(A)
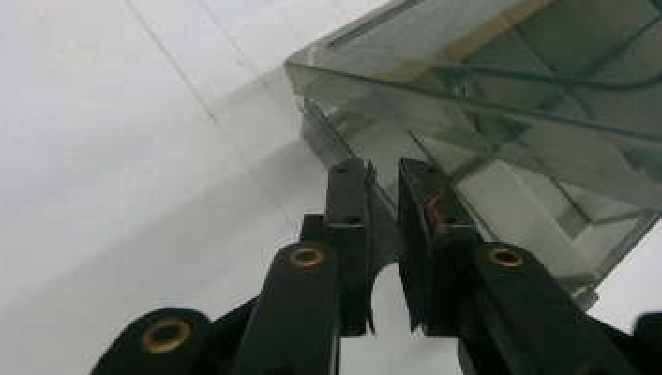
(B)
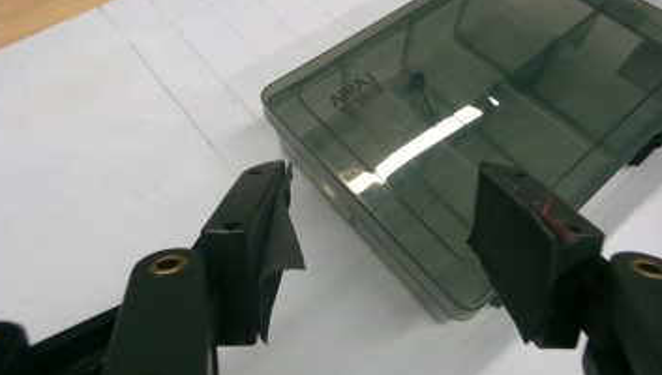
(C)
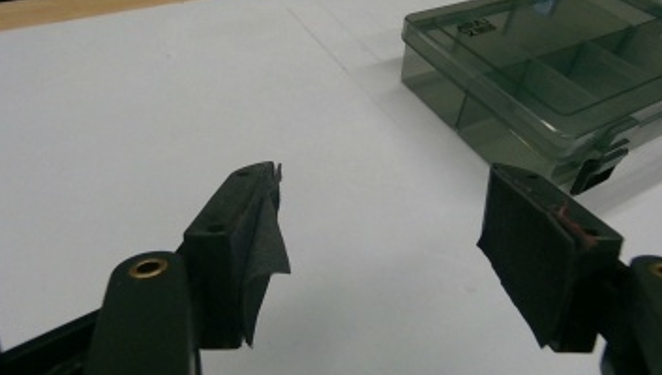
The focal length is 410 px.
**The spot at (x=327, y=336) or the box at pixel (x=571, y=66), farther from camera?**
the box at pixel (x=571, y=66)

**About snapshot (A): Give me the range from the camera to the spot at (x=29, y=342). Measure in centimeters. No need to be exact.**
16 centimetres

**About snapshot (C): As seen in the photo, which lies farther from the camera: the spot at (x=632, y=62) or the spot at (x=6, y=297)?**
the spot at (x=632, y=62)

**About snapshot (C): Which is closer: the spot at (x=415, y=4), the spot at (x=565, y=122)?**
the spot at (x=565, y=122)

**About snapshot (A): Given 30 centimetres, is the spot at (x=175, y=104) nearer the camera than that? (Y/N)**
Y

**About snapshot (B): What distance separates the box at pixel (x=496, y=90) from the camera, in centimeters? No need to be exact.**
20 centimetres

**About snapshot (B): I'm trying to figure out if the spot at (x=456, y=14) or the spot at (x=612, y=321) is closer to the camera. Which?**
the spot at (x=612, y=321)

